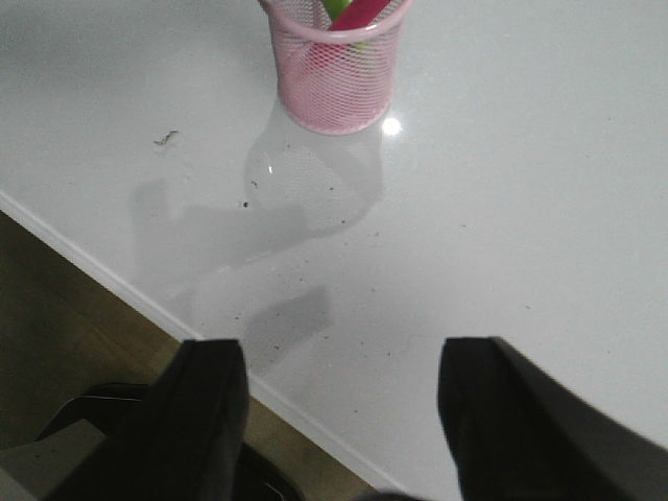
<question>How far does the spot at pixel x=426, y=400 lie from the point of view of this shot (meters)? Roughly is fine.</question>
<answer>0.30 m.</answer>
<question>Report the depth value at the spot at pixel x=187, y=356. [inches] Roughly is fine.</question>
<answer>4 in.</answer>
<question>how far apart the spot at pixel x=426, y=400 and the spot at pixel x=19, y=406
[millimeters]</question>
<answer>1043 mm.</answer>
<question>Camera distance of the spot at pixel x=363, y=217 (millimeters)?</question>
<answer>336 mm.</answer>
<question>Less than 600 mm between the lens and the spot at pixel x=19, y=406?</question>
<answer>No.</answer>
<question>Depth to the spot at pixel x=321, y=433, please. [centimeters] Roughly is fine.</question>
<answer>29 cm.</answer>
